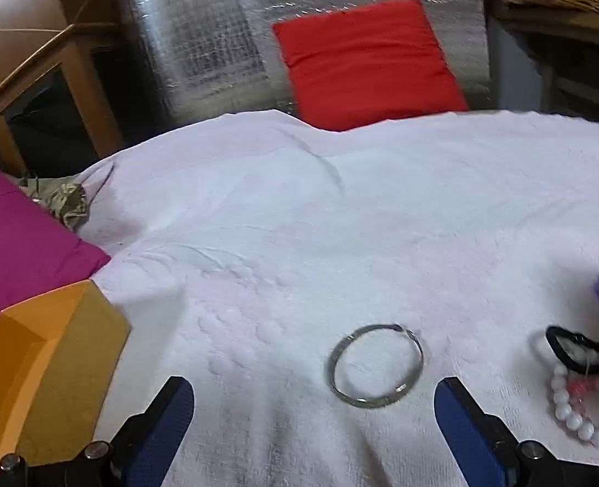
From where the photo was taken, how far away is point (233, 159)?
503 mm

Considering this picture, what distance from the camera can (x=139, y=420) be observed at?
0.079m

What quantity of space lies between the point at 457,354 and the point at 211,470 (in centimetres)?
16.1

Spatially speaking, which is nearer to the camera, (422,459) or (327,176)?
(422,459)

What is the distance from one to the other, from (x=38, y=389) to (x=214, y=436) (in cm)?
12.6

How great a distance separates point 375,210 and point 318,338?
15.3cm

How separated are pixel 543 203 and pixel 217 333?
324 millimetres

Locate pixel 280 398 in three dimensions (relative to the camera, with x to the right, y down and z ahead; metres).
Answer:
(-0.012, 0.094, 0.190)

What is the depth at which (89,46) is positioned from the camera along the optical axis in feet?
2.078

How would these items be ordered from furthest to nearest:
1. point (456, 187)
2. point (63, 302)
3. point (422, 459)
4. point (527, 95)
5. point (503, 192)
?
1. point (527, 95)
2. point (456, 187)
3. point (503, 192)
4. point (63, 302)
5. point (422, 459)

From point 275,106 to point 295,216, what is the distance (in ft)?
2.303

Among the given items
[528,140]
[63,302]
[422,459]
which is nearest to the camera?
[422,459]

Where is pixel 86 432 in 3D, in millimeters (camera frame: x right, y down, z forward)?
(-160, 131, 182)

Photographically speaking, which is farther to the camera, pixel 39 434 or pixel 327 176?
pixel 327 176

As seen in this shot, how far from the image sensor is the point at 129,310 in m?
0.299

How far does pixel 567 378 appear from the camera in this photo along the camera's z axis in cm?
13.7

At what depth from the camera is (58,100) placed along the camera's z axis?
66.6cm

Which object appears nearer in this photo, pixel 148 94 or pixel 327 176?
pixel 327 176

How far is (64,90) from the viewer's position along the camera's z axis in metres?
0.650

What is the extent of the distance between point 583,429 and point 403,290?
0.156 metres

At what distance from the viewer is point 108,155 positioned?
0.765 m

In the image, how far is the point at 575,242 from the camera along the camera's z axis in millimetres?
214

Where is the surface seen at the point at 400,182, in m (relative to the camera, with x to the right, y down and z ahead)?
(0.113, -0.070, 0.365)
